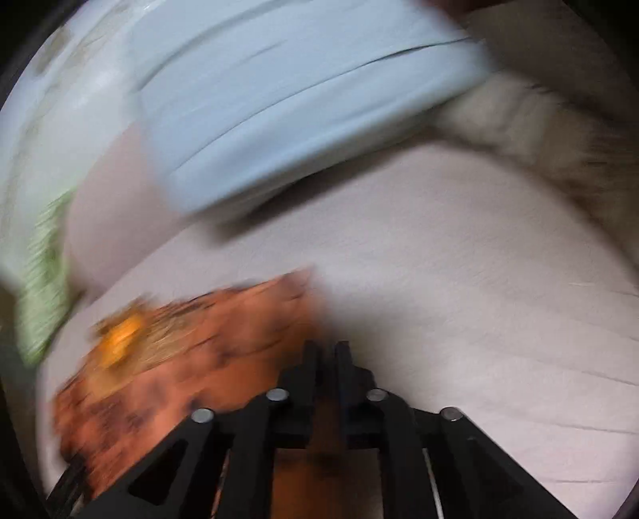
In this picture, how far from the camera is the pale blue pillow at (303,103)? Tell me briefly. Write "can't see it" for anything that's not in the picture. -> I'd estimate 15.6 centimetres.
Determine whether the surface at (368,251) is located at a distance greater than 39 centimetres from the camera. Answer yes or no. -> no
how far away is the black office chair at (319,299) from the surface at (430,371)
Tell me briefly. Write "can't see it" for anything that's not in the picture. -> can't see it
